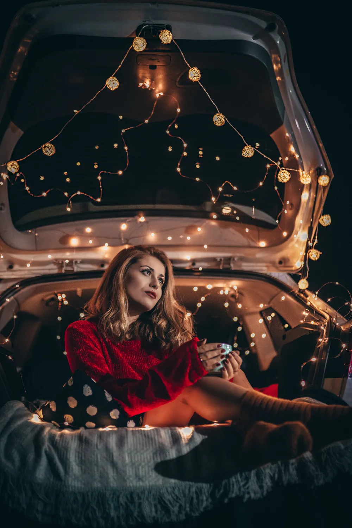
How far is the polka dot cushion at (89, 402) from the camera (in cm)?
127.7
